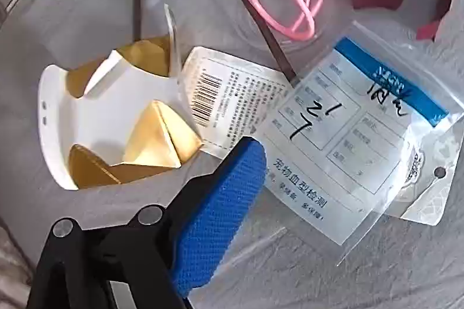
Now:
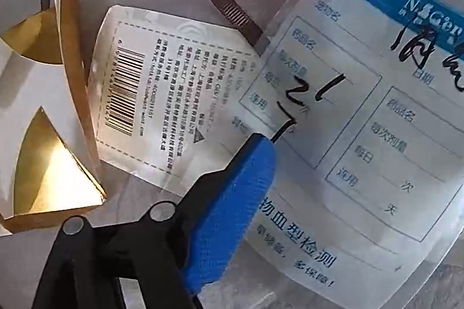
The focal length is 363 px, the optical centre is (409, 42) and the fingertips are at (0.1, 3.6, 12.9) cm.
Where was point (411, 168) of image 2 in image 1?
[372, 153]
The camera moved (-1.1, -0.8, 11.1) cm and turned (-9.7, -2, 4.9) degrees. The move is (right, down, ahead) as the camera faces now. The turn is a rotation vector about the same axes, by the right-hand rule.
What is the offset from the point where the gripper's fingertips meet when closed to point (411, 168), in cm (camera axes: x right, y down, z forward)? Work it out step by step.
Match in image 1: (372, 153)
Lens distortion: small
With the camera's turn undone = (372, 153) rotated by (9.7, 2, -4.9) degrees = (393, 90)
Parallax in y = 90 - 168 = -78 px
Pixels from centre = 90 - 42 = 48 px
Depth = (focal length * move down - pixels from centre * move ahead) / parallax = (363 * (-0.8) - 48 * 11.1) / (-78) = (-290.4 - 532.8) / (-78) = -823.2 / (-78) = 10.6 cm
Right of the camera = (x - centre x) * depth / focal length = (411 - 409) * 10.6 / 363 = 0.1 cm
Down from the camera = (y - centre y) * depth / focal length = (168 - 42) * 10.6 / 363 = 3.7 cm
Offset = (right, down, depth) - fingertips = (0.1, 3.7, 10.6) - (0.1, 3.6, 12.9) = (0.0, 0.1, -2.3) cm
Between the fingers? yes
